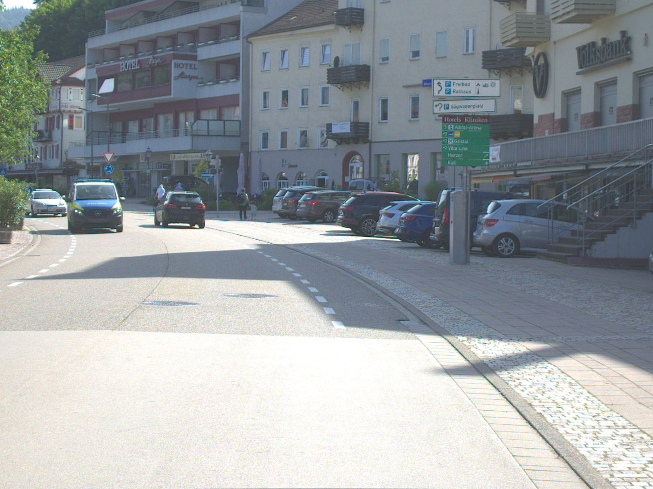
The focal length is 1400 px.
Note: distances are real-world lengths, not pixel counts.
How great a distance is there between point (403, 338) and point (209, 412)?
19.5ft

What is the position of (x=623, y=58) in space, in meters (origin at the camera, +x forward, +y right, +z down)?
(47.15, 9.96, -6.22)

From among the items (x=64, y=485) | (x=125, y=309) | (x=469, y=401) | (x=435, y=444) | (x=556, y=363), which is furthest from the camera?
(x=125, y=309)

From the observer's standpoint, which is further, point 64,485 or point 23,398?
point 23,398

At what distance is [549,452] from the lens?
914 cm

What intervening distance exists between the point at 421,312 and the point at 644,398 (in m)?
8.37

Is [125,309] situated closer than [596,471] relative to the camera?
No

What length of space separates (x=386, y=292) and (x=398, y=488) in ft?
50.0

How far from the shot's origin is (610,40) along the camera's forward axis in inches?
1907

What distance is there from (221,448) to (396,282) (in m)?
17.3

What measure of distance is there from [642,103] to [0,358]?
116 ft

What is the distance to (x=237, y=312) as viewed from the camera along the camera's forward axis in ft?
60.4

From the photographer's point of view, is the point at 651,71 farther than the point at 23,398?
Yes

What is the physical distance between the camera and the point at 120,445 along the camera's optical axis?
878cm

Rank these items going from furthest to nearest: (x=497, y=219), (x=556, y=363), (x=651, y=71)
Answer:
(x=651, y=71) → (x=497, y=219) → (x=556, y=363)

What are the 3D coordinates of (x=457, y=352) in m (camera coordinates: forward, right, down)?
(14.71, 1.37, 1.12)

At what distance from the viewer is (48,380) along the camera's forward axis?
11484 mm

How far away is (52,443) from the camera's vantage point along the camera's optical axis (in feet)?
28.7

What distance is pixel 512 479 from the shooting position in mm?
8108

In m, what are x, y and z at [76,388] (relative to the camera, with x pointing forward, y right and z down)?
(11.15, -2.00, 1.14)

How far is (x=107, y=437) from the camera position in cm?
901

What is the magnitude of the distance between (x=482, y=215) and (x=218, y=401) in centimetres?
2298

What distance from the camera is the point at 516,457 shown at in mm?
8734
